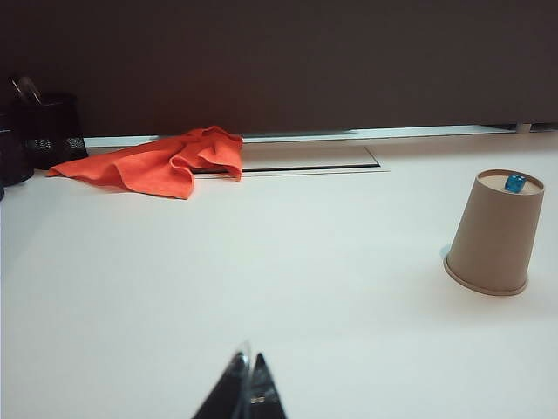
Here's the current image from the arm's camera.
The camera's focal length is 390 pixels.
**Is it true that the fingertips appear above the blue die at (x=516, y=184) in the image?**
No.

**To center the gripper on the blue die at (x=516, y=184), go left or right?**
I'm going with right.

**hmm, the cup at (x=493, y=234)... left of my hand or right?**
My answer: right.

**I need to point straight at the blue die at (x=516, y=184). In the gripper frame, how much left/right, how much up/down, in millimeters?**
Move the gripper 195 millimeters to the right and 60 millimeters down.

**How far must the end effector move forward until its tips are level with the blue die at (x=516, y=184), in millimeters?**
233 millimeters along the approach axis.

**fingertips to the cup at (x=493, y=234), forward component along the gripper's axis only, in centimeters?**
About 22 centimeters.

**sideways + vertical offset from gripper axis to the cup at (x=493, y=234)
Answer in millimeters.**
In the end effector's frame, pointing the fingers straight at the cup at (x=493, y=234) calls for a shift of 180 millimeters to the right and 99 millimeters down.

